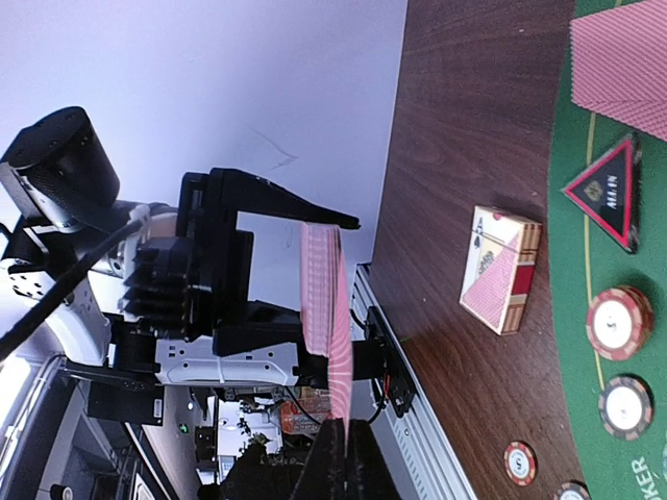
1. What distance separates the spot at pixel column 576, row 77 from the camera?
7.2 in.
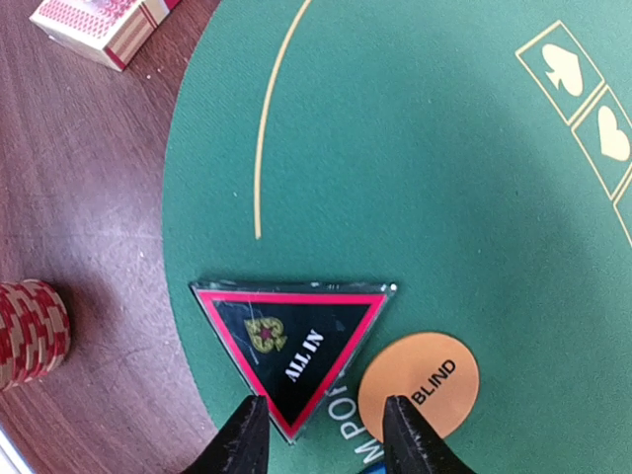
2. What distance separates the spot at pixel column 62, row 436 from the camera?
4.2 in.
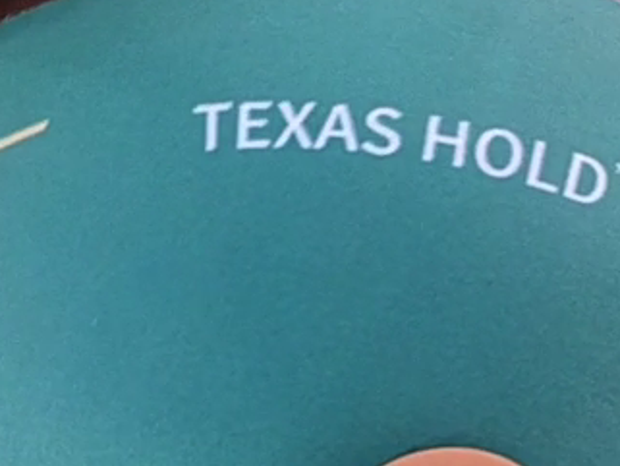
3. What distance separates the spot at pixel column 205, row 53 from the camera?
5.6 in.
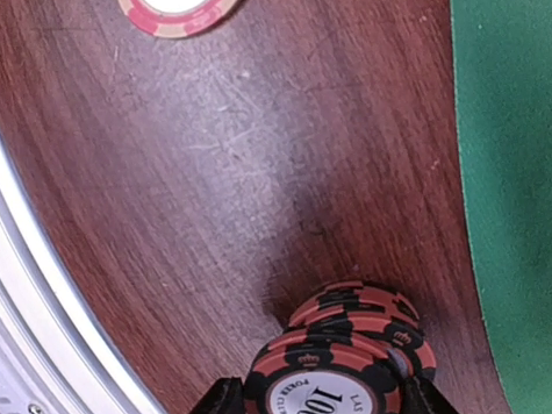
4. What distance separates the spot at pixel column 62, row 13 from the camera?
3.9 in.
